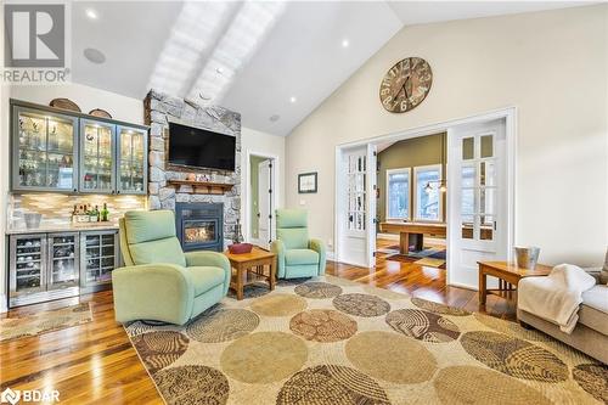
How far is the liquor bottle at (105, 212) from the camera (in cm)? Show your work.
Edges: (105, 202), (103, 221)
Physical span ≈ 27.0 cm
Apparent span = √((105 - 103)² + (221 - 202)²) = 19 px
Focal length ≈ 260 px
Distance from the camera = focal length × physical span / apparent span = 260 × 27.0 / 19 = 369.5 cm
